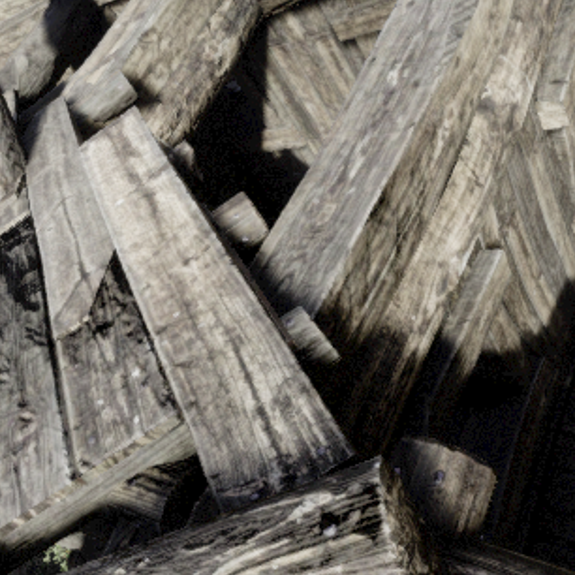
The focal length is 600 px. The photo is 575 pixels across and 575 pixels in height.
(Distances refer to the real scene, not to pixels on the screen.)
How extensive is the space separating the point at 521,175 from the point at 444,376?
4.75 ft

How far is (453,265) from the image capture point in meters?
2.77

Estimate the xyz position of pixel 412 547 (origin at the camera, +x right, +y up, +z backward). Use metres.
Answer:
(0.24, -0.50, -1.12)

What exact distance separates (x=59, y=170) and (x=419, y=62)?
1.96m

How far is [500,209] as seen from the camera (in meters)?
3.55

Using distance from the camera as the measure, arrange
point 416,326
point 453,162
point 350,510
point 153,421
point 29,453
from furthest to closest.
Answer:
point 453,162
point 416,326
point 29,453
point 153,421
point 350,510

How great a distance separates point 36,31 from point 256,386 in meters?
5.43

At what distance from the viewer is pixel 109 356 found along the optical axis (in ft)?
6.90

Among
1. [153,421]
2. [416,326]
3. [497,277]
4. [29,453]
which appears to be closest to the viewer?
[153,421]

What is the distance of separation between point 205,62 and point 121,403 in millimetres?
3782

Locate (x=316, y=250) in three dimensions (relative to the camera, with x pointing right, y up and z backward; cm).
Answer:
(9, 12, -229)

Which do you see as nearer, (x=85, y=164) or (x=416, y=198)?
(x=416, y=198)

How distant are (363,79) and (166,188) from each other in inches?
41.0

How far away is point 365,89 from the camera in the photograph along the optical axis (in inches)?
113

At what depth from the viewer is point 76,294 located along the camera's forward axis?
245 cm

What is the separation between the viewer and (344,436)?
147 cm

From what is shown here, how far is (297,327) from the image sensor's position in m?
1.85

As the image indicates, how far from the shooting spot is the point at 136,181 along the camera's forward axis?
273cm

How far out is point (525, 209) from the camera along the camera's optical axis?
3.85m

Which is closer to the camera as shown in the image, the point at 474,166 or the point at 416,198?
the point at 416,198

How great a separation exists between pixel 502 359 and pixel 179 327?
91.3 inches

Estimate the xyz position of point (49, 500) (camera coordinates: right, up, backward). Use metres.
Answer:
(-0.75, -0.68, -1.75)

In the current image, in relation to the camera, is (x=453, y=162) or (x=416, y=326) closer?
(x=416, y=326)
